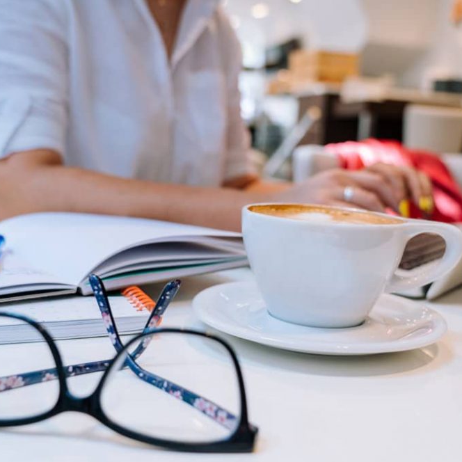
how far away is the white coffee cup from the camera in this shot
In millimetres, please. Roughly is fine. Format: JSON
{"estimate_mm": 447}
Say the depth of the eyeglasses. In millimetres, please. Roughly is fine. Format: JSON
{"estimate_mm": 404}
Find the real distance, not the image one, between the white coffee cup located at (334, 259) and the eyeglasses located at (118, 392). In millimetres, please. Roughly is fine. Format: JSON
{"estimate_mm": 128}
